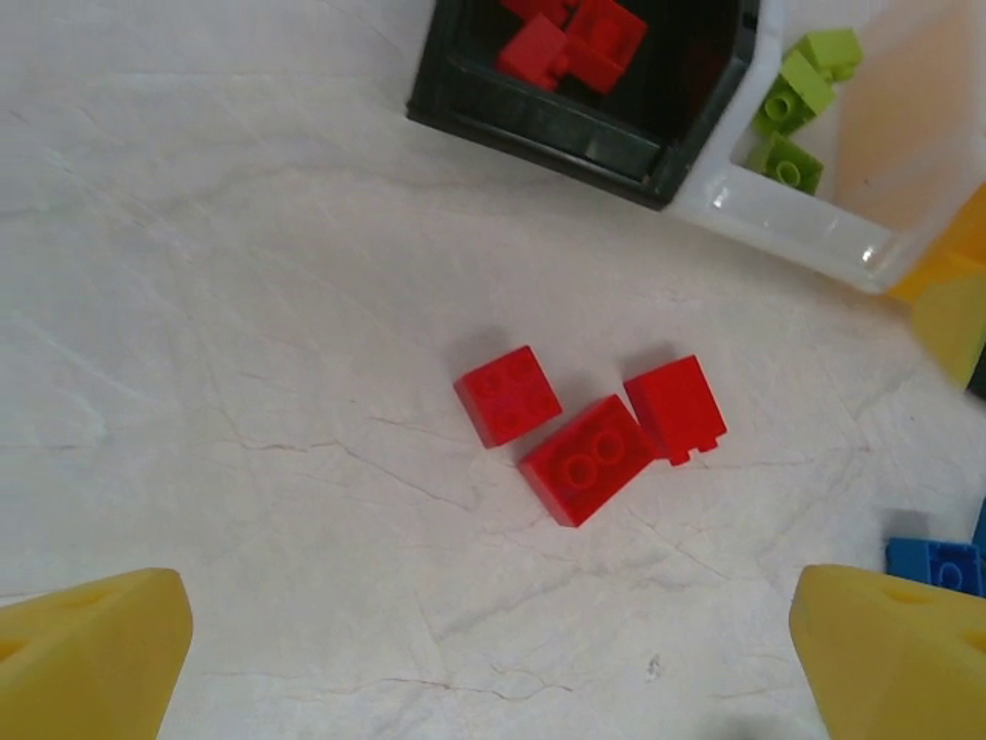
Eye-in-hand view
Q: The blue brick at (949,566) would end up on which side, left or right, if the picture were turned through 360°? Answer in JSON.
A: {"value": "right"}
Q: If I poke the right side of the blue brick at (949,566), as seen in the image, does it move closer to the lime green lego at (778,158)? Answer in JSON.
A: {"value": "yes"}
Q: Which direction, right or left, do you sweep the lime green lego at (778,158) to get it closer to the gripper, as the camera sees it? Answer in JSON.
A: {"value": "left"}
